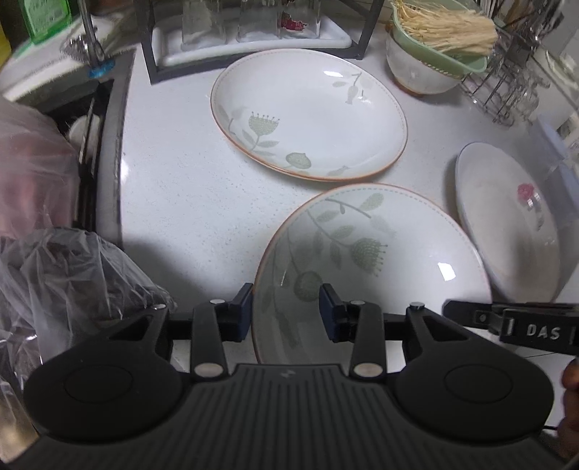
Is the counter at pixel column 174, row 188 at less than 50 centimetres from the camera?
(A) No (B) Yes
B
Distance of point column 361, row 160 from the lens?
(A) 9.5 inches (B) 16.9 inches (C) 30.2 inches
A
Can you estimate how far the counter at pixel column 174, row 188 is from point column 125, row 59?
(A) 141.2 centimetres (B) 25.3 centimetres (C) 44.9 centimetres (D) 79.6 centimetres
B
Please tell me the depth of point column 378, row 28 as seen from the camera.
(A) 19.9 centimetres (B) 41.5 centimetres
B
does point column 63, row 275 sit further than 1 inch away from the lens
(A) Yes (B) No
A
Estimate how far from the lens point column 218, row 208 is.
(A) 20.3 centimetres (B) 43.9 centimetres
A
